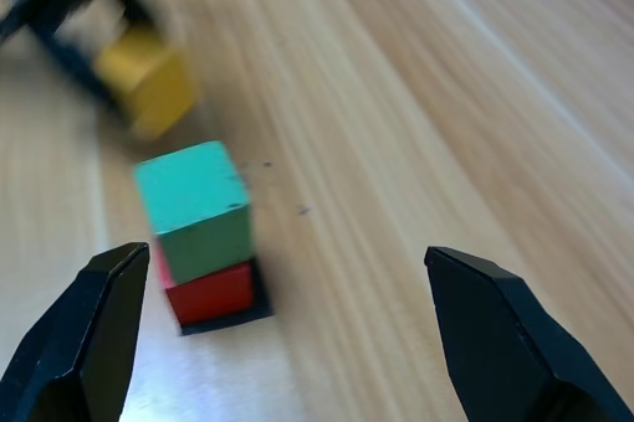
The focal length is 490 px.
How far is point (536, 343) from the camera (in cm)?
8.4
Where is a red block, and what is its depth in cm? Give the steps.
Position in the image: (221, 293)
Opposite edges: (163, 287), (250, 268)
Size in pixels = sqrt((250 - 163)^2 + (287 - 268)^2) = 89 px
Physical size: about 4.0 cm
Distance from the camera = focal length * physical size / size in pixels = 490 * 4.0 / 89 = 22.0 cm
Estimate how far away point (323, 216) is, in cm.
28.6
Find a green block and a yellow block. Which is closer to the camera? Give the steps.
Green block: at (197, 204), depth: about 20.1 cm
Yellow block: at (144, 71), depth: about 27.9 cm
Depths: 20.1 < 27.9
Closer: green block
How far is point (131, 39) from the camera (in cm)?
29.2
